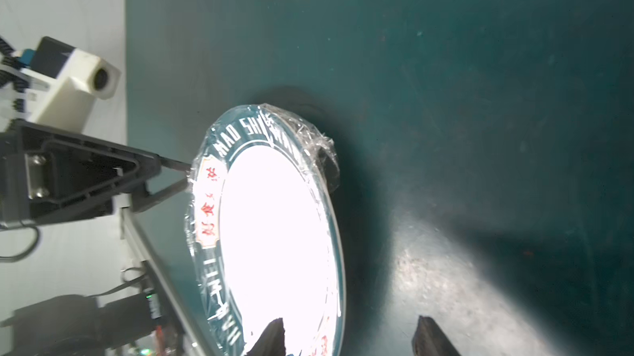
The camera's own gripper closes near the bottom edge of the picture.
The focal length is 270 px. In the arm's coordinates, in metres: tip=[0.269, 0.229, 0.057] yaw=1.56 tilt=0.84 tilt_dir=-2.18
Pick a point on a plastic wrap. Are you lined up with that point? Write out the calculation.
Plastic wrap: pixel (261, 213)
Spot straight below the gripper: (422, 293)
Error right in the picture ≈ -0.130 m
Error up in the picture ≈ 0.026 m
Picture right, in the arm's axes = (cos(yaw), sin(yaw)) = (cos(1.56), sin(1.56)) = (0.011, 1.000)
Picture up, in the arm's axes = (-sin(yaw), cos(yaw)) = (-1.000, 0.011)
Move = error right × picture right + error up × picture up = -0.130 × (0.011, 1.000) + 0.026 × (-1.000, 0.011) = (-0.027, -0.130) m
Goal = tip + move = (0.269, 0.229) + (-0.027, -0.130) = (0.242, 0.099) m
Distance to move = √((-0.027)² + (-0.130)²) = 0.133 m
Lined up (within 0.02 m)? 0.133 ≥ 0.02, so no
